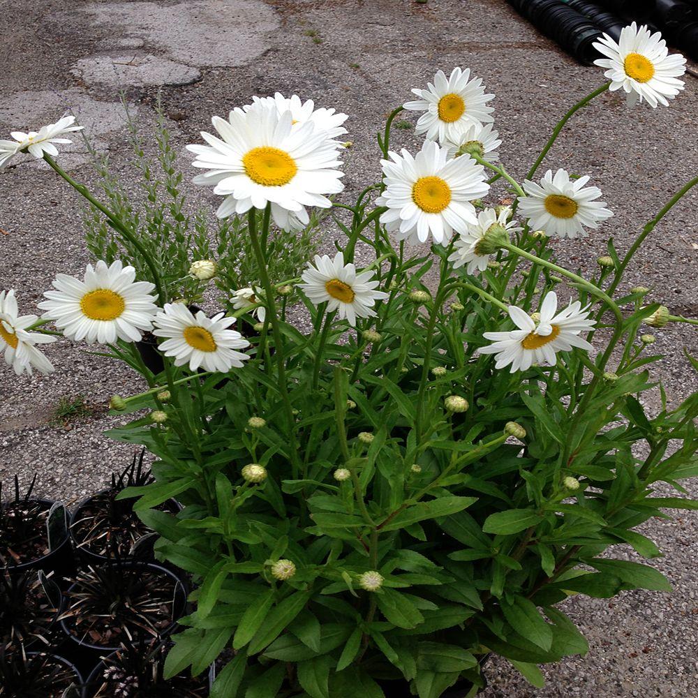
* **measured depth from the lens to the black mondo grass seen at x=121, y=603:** 0.978 meters
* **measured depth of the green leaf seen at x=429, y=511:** 0.776 meters
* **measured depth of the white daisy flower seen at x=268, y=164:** 0.659 meters
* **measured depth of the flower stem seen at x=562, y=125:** 0.785 meters
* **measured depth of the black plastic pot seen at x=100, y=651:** 0.949 meters
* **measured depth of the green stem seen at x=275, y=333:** 0.736 meters
